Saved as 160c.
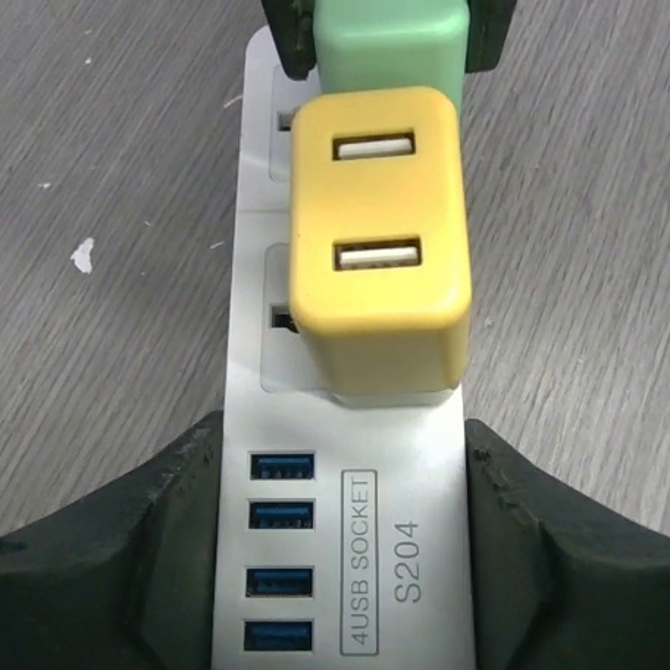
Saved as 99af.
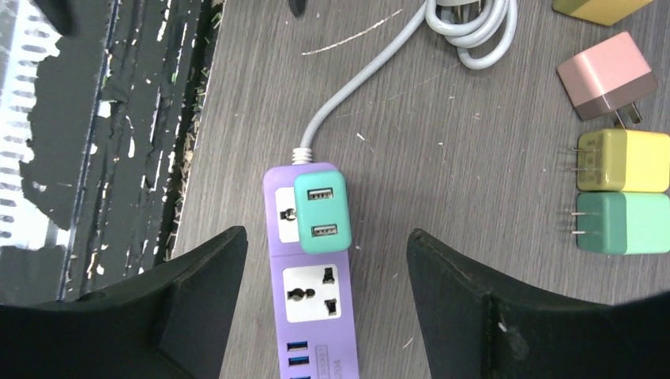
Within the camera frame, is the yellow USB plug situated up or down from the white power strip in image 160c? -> Up
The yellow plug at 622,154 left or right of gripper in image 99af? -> Right
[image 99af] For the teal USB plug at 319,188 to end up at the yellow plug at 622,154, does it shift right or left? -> Right
